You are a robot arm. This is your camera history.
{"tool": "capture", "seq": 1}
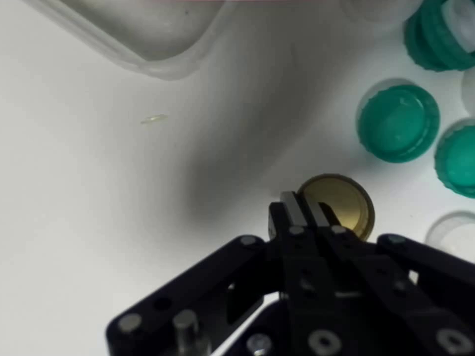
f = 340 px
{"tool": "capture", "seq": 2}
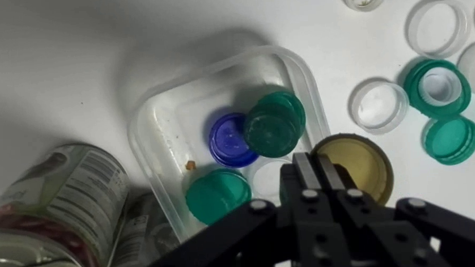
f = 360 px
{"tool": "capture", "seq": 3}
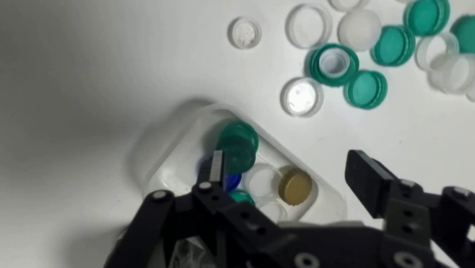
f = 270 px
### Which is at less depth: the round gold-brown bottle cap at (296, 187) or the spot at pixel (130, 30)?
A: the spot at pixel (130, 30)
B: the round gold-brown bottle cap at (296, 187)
A: the spot at pixel (130, 30)

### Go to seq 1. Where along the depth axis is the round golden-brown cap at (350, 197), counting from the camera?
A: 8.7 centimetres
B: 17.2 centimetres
B: 17.2 centimetres

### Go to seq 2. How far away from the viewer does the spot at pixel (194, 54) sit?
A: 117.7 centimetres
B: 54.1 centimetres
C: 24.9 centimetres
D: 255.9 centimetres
C: 24.9 centimetres

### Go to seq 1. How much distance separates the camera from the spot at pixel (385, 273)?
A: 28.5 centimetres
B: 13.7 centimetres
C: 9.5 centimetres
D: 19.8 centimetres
C: 9.5 centimetres

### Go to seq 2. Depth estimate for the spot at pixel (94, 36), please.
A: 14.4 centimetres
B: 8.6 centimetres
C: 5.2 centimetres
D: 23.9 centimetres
D: 23.9 centimetres

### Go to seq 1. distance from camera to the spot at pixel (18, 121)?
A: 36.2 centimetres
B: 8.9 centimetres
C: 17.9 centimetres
C: 17.9 centimetres

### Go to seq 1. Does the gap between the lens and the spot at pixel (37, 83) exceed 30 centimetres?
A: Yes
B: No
B: No

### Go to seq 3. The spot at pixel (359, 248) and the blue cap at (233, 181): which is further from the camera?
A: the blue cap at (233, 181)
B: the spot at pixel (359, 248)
A: the blue cap at (233, 181)

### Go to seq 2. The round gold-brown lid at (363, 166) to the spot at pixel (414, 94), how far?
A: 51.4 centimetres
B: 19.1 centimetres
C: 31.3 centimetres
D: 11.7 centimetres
D: 11.7 centimetres

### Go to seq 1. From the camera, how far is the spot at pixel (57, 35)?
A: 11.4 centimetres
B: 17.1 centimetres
B: 17.1 centimetres

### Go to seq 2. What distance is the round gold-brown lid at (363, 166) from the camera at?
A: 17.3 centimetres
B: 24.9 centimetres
A: 17.3 centimetres

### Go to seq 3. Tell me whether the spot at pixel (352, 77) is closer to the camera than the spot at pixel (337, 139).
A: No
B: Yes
B: Yes

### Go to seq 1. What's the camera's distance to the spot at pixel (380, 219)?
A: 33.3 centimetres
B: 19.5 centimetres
B: 19.5 centimetres

